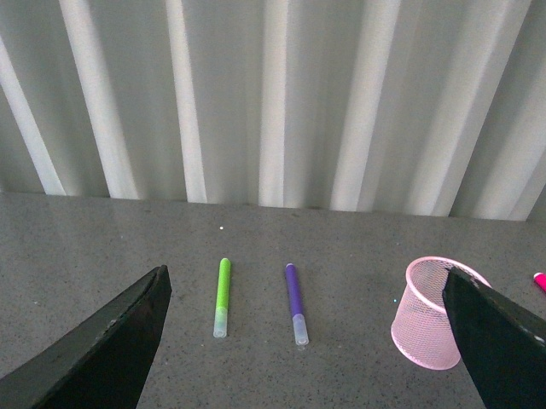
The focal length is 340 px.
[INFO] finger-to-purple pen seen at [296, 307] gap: 35.9 cm
